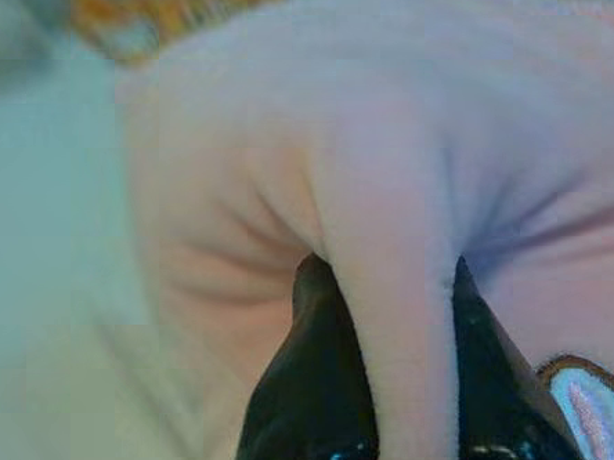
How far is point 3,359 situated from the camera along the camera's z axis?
38.3cm

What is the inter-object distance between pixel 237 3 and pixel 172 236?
85.6cm

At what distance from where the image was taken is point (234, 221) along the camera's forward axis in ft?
0.340

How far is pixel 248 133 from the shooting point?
102 mm

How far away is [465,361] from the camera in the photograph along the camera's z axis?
0.202 ft

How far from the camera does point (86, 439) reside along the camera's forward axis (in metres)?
0.327

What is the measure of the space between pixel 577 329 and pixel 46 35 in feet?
3.202

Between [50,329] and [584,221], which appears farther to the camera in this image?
[50,329]

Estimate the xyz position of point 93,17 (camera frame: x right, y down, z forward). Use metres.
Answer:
(-0.344, -0.344, 0.919)

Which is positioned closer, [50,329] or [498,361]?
[498,361]

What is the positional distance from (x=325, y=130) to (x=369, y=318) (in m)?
0.033

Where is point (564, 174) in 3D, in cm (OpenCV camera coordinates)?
(4.9, -1.1, 10.5)

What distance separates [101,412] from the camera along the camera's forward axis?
0.341m

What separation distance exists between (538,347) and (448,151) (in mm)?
37

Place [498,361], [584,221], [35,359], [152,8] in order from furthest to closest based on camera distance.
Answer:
[152,8], [35,359], [584,221], [498,361]

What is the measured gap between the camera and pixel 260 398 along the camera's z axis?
6.3cm

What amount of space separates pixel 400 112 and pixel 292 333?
0.041 meters

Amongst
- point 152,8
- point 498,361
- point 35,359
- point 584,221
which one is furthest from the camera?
point 152,8

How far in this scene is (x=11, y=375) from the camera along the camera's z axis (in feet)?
1.220

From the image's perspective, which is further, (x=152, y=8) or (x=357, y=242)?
(x=152, y=8)

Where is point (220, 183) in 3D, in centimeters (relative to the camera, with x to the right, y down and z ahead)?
(-1.6, -0.9, 10.7)

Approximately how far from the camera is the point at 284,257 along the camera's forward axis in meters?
0.099

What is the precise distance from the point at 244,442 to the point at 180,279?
0.247 ft
